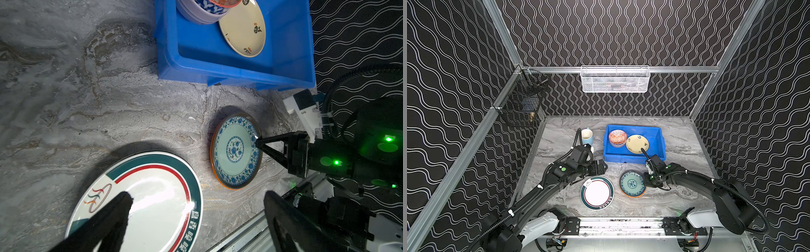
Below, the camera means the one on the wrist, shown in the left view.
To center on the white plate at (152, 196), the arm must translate left.
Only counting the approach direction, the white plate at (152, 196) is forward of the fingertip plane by 0.084 m.
